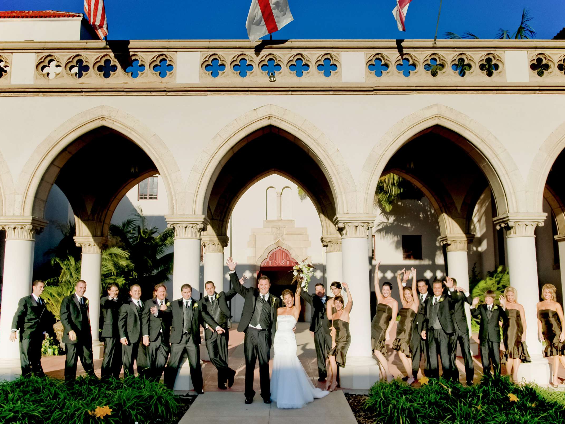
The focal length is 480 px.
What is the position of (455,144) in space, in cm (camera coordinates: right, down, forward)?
(333, -131, 924)

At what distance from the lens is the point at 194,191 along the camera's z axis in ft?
28.6

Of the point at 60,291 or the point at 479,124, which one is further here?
the point at 60,291

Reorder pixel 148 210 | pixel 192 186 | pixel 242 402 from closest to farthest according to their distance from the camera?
pixel 242 402, pixel 192 186, pixel 148 210

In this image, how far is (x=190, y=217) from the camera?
339 inches

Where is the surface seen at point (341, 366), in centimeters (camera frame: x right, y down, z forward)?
(97, 257, 801)

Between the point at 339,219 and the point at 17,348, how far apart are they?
6.08 meters

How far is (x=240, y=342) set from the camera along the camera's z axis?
47.4ft

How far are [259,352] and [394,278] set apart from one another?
15.1m

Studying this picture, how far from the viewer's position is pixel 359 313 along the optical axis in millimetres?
8456

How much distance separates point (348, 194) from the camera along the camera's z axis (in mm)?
8715

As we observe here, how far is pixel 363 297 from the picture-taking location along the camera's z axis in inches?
334

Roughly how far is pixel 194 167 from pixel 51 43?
3.57 metres

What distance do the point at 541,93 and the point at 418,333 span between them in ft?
16.5

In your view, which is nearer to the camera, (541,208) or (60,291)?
(541,208)

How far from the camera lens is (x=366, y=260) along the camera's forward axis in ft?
28.2

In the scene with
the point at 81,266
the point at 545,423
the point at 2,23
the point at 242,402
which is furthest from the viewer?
the point at 2,23

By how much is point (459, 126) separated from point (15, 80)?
27.2ft

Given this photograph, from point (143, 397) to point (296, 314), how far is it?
2.34 metres

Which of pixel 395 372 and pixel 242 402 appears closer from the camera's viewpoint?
pixel 242 402

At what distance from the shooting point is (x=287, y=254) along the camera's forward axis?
2245 cm

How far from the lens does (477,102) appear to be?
353 inches

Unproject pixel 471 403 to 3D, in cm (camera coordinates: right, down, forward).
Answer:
(231, 234, 588)
